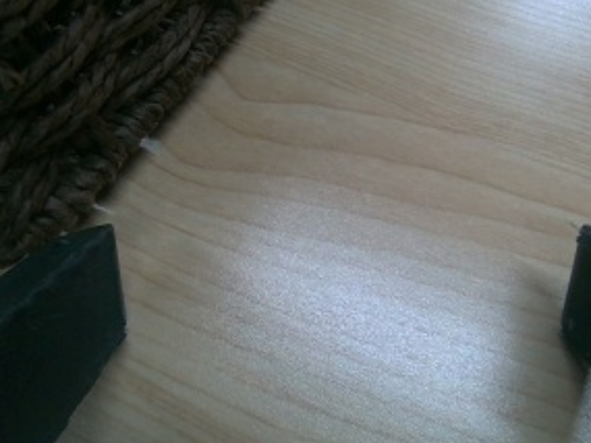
- Estimate depth: pixel (x=92, y=441). (Unit: cm)
- 9.0 centimetres
- How far away from the viewer does pixel (x=390, y=108) sit in cm?
- 12.1 centimetres
- Checking: how far is pixel (x=573, y=112) from pixel (x=542, y=255) in cm?
- 4.4 centimetres
- What depth would a depth sensor at the camera report for pixel (x=403, y=228) in cm?
- 10.7 centimetres
- Checking: how far is pixel (x=542, y=255) from my camera right now in cm?
- 10.4 centimetres
- Does the camera see pixel (x=573, y=112) from a shorter distance than pixel (x=575, y=417)?
- no
- Give me the depth of pixel (x=575, y=375). (Unit: cm)
- 9.3 centimetres
